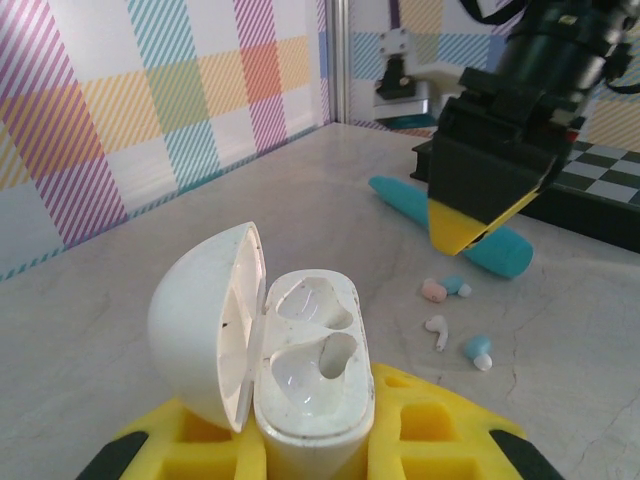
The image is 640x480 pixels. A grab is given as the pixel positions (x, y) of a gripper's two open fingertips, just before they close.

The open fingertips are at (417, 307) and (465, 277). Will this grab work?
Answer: Yes

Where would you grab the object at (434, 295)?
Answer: [[424, 317], [459, 270]]

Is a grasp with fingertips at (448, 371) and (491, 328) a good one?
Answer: Yes

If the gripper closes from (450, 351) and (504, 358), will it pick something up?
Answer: Yes

